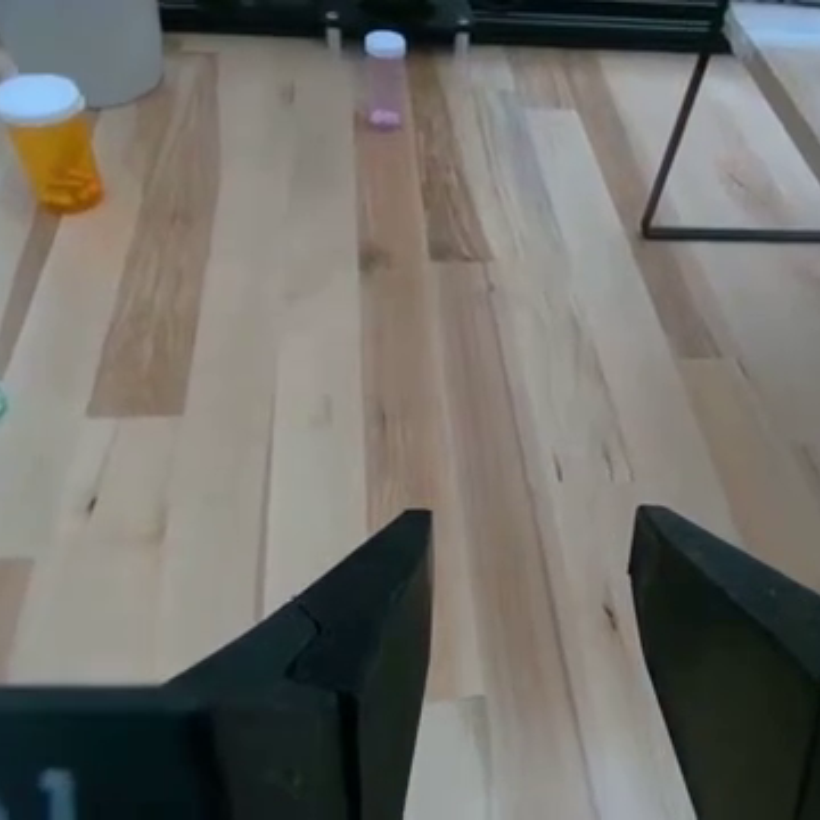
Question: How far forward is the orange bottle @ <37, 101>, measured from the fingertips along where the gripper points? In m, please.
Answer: Still 0.344 m.

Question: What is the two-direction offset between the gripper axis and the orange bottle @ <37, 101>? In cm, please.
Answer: It's 24.8 cm left and 7.6 cm up.

